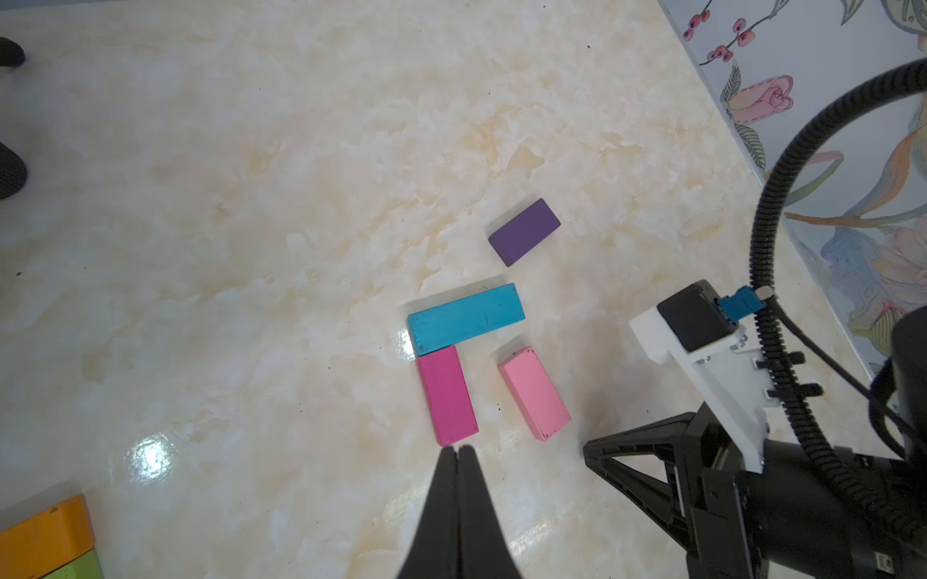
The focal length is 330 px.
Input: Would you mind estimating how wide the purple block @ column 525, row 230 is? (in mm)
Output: about 29 millimeters
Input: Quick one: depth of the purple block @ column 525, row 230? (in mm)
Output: about 279 millimeters
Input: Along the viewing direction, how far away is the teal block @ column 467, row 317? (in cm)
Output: about 24.9 centimeters
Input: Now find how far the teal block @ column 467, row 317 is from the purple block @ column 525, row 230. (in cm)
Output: about 8.9 centimeters
